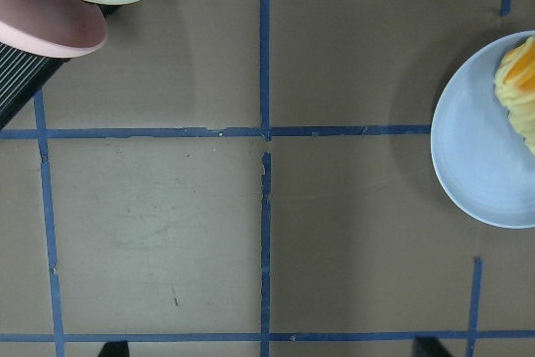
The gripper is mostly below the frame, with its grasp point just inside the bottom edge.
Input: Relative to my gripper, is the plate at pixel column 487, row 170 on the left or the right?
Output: right
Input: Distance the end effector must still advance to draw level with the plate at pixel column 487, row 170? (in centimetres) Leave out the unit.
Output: 34.7
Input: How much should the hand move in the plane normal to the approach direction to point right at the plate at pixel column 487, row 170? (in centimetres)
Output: right 26.3; up 3.4
